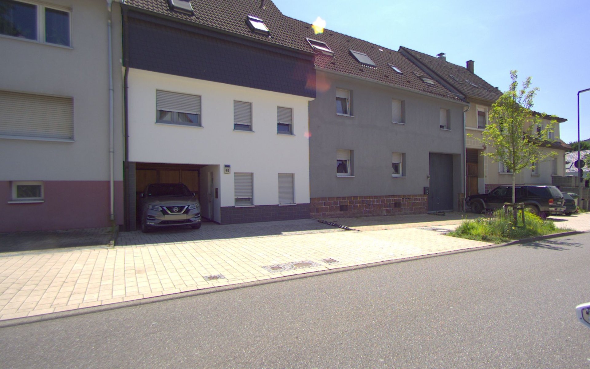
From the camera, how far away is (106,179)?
31.7ft

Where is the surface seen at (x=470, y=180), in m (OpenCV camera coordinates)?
(12.23, -0.42, 21.36)

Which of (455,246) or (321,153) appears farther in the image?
(321,153)

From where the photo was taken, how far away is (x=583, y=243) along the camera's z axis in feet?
28.9

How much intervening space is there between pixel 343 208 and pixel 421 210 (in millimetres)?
5653

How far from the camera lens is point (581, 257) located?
698 cm

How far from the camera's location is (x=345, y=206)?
14905 mm

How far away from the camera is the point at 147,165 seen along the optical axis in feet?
45.3

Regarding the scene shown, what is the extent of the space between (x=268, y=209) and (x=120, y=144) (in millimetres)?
5755

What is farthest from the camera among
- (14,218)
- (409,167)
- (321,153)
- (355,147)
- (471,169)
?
(471,169)

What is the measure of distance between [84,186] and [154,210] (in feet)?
7.69

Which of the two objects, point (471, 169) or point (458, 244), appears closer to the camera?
point (458, 244)

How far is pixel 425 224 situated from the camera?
40.3 ft

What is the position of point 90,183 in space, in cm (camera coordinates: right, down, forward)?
(-646, -9, 944)

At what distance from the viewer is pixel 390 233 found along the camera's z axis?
960cm

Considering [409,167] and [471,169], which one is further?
[471,169]

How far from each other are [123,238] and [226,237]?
2737 millimetres

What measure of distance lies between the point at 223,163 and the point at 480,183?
1844 cm

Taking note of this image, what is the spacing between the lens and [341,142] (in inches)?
572

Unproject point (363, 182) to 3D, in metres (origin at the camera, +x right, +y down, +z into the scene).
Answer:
(3.37, -0.22, 15.34)

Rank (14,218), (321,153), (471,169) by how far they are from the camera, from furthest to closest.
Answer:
1. (471,169)
2. (321,153)
3. (14,218)

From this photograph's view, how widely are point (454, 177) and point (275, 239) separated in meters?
15.9

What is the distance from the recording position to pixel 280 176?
13073mm
